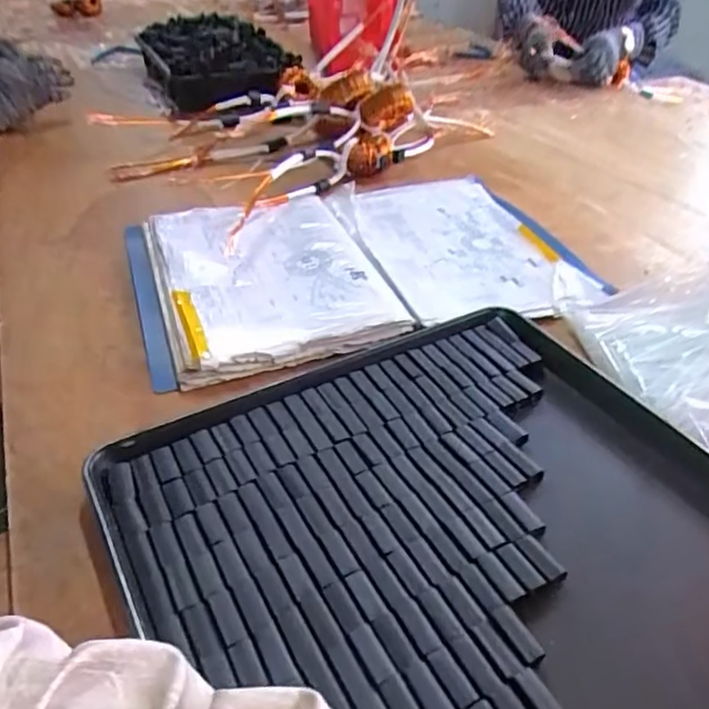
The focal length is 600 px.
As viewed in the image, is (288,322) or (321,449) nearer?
(321,449)

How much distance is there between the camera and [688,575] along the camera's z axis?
38.8cm

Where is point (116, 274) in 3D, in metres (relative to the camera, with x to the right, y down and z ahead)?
(-0.260, -0.087, 0.658)

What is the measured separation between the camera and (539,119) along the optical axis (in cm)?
106.3

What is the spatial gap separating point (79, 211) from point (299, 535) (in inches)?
24.75

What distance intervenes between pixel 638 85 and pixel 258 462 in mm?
1303

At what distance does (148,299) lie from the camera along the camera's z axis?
2.002ft

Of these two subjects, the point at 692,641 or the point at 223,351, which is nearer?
the point at 692,641

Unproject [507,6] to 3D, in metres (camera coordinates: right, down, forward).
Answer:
(0.328, -0.747, 1.293)

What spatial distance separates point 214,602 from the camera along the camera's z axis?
348mm

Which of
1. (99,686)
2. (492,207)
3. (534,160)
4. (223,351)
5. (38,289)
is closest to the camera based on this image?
(99,686)

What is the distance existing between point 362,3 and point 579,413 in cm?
89.2

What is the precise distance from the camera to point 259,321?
56.5 centimetres

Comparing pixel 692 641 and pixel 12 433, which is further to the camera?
pixel 12 433

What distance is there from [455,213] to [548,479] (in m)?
0.423

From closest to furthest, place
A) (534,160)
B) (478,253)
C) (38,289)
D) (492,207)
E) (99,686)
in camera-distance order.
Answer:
(99,686) → (38,289) → (478,253) → (492,207) → (534,160)

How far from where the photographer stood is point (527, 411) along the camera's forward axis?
1.605 feet

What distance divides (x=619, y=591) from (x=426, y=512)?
0.128m

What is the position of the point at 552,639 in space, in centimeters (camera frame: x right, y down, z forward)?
(11.4, 16.4, 34.8)

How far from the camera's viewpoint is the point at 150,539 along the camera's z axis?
1.251 feet

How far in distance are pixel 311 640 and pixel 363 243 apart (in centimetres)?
46.2

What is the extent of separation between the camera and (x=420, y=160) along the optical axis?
88.6 cm

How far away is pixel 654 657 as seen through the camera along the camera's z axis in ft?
1.140
